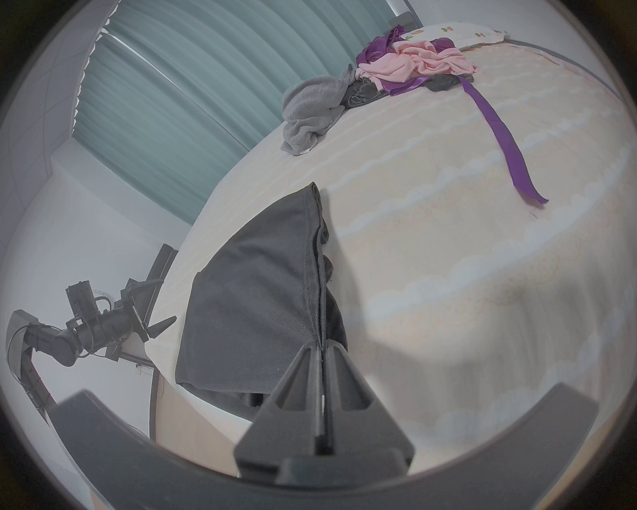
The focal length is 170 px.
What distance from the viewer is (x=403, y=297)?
0.097m

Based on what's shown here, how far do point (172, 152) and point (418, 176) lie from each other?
91.24 inches

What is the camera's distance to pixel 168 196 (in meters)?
1.816

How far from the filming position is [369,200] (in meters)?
0.154

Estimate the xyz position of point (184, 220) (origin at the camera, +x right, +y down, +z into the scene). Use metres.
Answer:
(-2.058, -0.545, 2.204)

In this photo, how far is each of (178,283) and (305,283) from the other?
0.633 m

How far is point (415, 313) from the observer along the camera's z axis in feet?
0.290

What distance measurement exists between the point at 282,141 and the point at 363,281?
0.635 metres

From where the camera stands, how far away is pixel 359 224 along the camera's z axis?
0.148 meters

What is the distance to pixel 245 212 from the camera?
36.1 cm

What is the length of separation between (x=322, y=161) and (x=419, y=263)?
227mm

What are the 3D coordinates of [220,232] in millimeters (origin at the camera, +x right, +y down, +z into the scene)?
(-260, -63, 418)

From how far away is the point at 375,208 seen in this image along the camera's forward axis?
0.475ft

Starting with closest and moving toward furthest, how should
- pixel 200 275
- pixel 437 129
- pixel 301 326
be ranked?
pixel 301 326, pixel 437 129, pixel 200 275

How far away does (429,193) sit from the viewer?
0.118m

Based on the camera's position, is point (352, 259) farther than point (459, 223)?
Yes

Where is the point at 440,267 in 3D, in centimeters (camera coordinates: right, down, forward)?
(7.4, 0.7, 9.1)

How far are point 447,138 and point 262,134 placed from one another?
1658mm

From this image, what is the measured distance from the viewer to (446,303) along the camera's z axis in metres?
0.080

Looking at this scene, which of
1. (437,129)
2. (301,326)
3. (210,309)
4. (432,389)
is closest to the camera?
(432,389)

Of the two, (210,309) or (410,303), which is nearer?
(410,303)

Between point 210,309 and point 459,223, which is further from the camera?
point 210,309

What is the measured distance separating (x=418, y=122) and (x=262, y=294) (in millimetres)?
274
